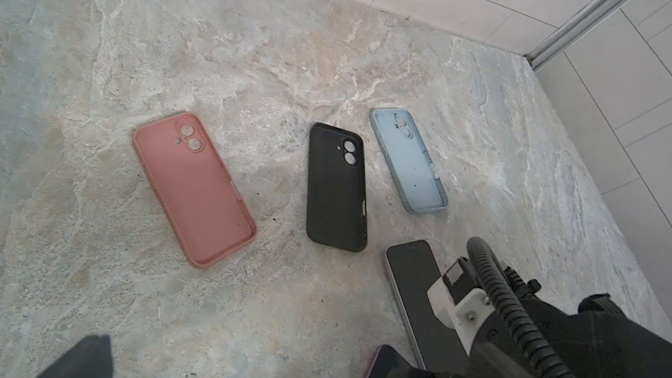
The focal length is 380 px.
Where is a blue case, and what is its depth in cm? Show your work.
Location: (409, 162)
Edges: (386, 108), (430, 212)
Apparent span = sqrt((430 - 386)^2 + (212 - 108)^2) = 113 px
True span: about 15.2 cm
Depth = focal length * true span / apparent span = 380 * 15.2 / 113 = 51.1 cm
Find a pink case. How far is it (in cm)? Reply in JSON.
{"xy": [194, 189], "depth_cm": 39.2}
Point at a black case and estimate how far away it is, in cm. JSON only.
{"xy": [336, 189], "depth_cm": 46.3}
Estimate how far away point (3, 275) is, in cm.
29.5
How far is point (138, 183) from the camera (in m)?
0.373
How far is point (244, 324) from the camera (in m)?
0.348
